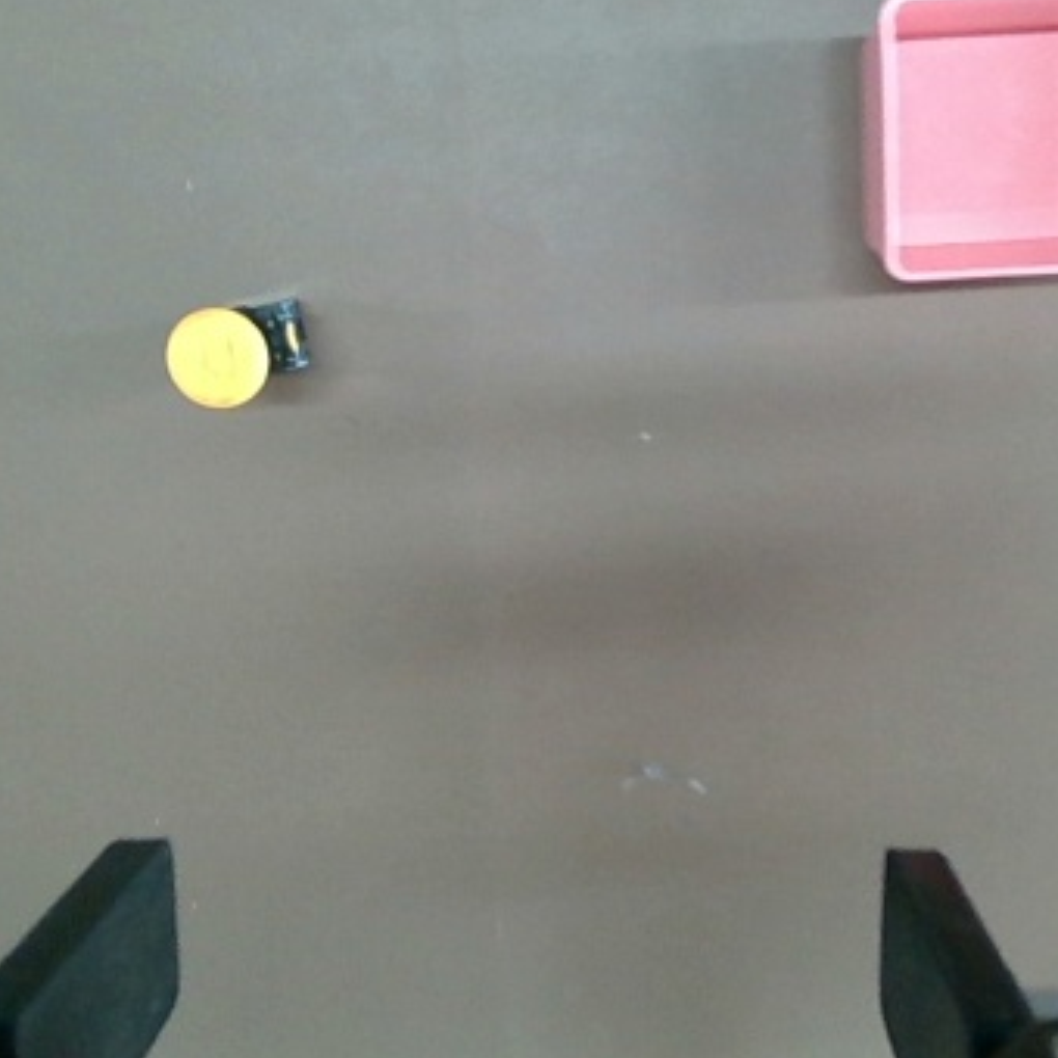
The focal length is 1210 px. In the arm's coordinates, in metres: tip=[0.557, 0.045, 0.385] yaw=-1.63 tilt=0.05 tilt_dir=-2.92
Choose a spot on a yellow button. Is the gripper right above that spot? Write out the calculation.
Yellow button: at (216, 356)
Spot straight below the gripper: (575, 428)
Error right in the picture ≈ -0.137 m
Error up in the picture ≈ 0.043 m
Picture right, in the arm's axes = (cos(yaw), sin(yaw)) = (cos(-1.63), sin(-1.63)) = (-0.059, -0.998)
Picture up, in the arm's axes = (-sin(yaw), cos(yaw)) = (0.998, -0.059)
Move = error right × picture right + error up × picture up = -0.137 × (-0.059, -0.998) + 0.043 × (0.998, -0.059) = (0.051, 0.134) m
New position = tip + move = (0.557, 0.045) + (0.051, 0.134) = (0.608, 0.179) m
Length of the move = √(0.051² + 0.134²) = 0.143 m
Lined up (within 0.02 m)? 0.143 ≥ 0.02, so no
